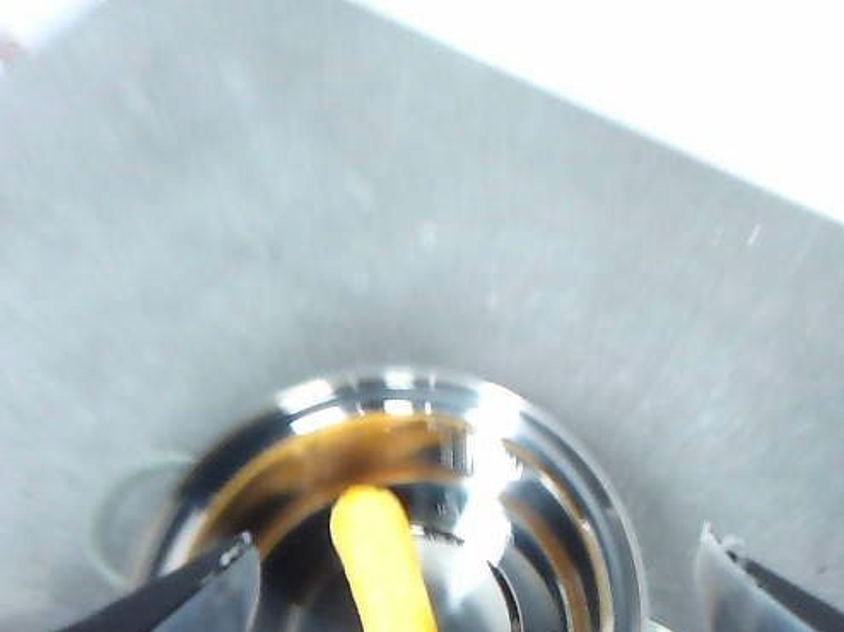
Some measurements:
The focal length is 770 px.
Report fingertip-to-corn @ (390, 605) range. Use a full sentence.
The gap between the jaw tips and the corn @ (390, 605) is about 28.0 cm.
If I wanted my jaws lined up with the pot @ (591, 513), how far would I slide sideways? Use a full sentence.
The horizontal offset in the image from the tool tip to the pot @ (591, 513) is 4.8 cm right.
Forward distance along the tool axis, fingertips to the pot @ (591, 513)? Use a full sentence.
Looking down the gripper's axis, the fingertips are behind the pot @ (591, 513) by 22.8 cm.
